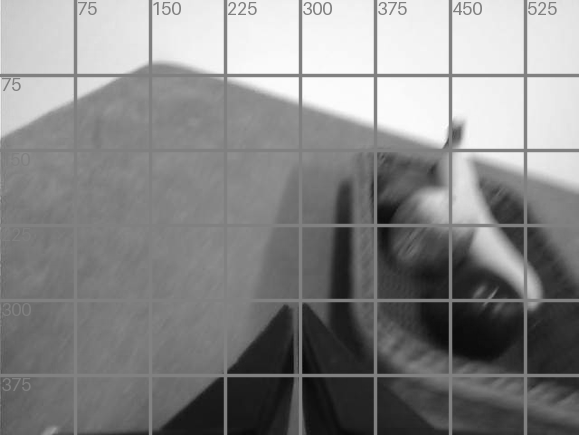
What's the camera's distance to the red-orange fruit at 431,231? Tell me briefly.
About 0.332 metres from the camera.
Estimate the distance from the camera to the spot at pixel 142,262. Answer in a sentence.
It's 0.303 metres away.
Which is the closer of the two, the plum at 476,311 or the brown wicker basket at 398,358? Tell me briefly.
Closer: the brown wicker basket
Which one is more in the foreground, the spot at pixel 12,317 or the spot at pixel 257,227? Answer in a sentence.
The spot at pixel 12,317 sits closer.
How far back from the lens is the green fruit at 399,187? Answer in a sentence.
It's roughly 0.401 metres from the lens.
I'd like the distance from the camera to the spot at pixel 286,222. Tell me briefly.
Somewhere near 0.400 metres.
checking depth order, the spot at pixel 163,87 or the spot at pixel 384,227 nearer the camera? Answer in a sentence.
It looks like the spot at pixel 384,227 is nearer.
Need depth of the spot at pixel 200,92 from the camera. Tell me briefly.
Roughly 0.641 metres from the viewpoint.
